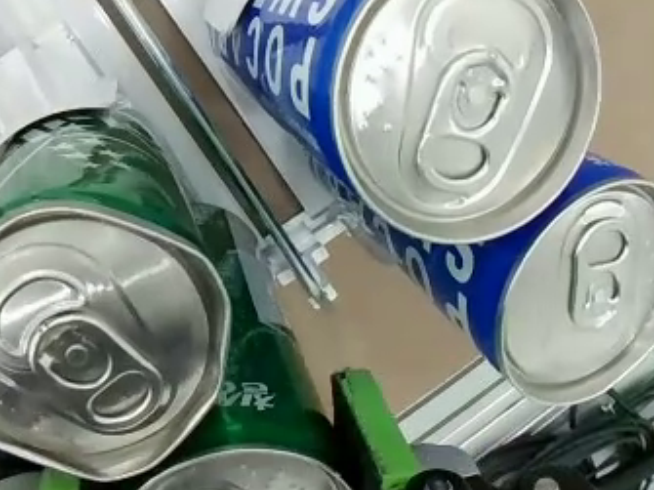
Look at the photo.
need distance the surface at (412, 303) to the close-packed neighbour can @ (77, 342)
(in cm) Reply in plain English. approx 20.7cm
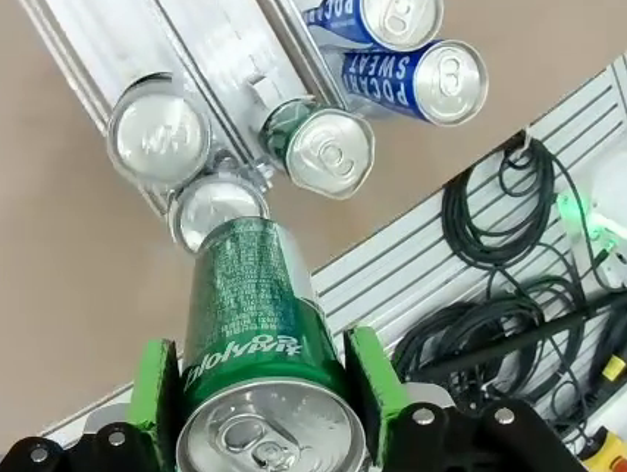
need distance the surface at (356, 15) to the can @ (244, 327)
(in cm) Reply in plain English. approx 20.4cm
